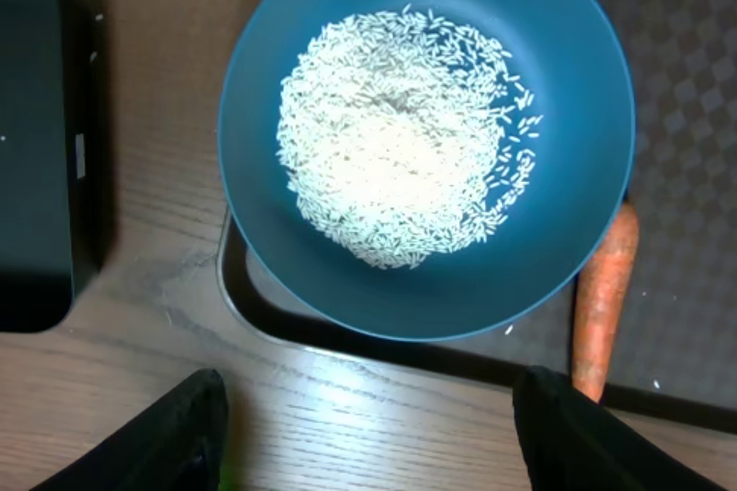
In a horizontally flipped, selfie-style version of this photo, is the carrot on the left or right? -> left
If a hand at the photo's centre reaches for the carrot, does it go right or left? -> right
